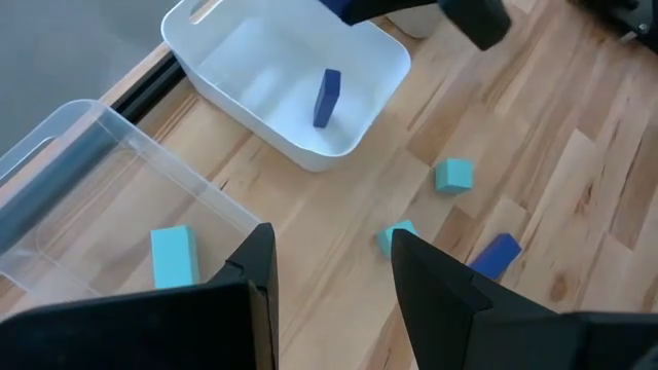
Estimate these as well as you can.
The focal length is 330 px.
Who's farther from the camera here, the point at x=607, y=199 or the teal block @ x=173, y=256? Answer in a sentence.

The farther one is the point at x=607, y=199.

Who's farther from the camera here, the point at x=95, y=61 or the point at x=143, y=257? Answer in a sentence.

The farther one is the point at x=95, y=61.

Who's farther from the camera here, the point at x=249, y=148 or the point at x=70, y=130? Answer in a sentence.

The farther one is the point at x=249, y=148.

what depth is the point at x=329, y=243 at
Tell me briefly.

Depth: 34.1 centimetres.

